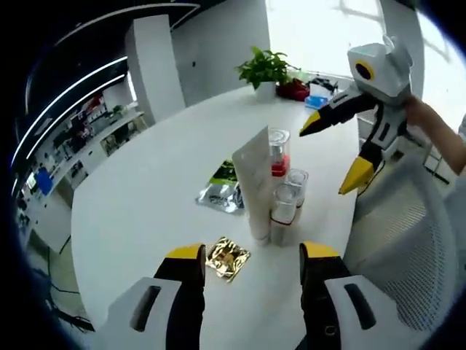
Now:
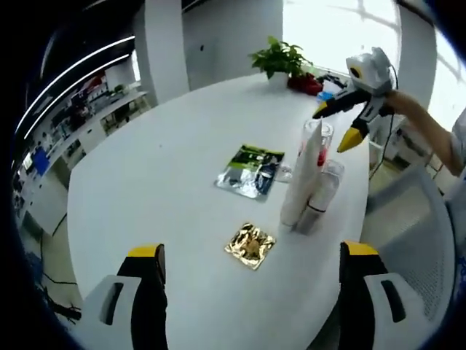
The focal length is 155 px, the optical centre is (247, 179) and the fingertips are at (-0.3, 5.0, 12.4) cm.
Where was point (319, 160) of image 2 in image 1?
[277, 171]
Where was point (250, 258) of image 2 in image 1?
[225, 271]
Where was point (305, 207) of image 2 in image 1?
[270, 220]
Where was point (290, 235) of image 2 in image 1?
[264, 247]
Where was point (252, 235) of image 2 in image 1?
[227, 249]
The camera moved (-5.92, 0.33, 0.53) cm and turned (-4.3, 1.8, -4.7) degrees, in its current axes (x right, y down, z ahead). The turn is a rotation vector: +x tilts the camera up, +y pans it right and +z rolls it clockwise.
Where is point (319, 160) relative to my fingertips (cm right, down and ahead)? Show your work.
In image 1: (277, 171)
Lens distortion: too large to triangulate
Estimated depth ~ 18.3 cm
Right of the camera ~ 9.2 cm
Down from the camera ~ -2.4 cm
From the fingertips = (right, down, depth) - fingertips = (9.2, -2.4, 18.3) - (-0.3, 5.0, 12.4) = (9.5, -7.4, 5.9) cm
Between the fingers? no
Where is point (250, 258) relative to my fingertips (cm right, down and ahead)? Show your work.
In image 1: (225, 271)
Lens distortion: too large to triangulate
Estimated depth ~ 22.0 cm
Right of the camera ~ 0.5 cm
Down from the camera ~ 12.3 cm
From the fingertips = (right, down, depth) - fingertips = (0.5, 12.3, 22.0) - (-0.3, 5.0, 12.4) = (0.8, 7.3, 9.6) cm
Between the fingers? no
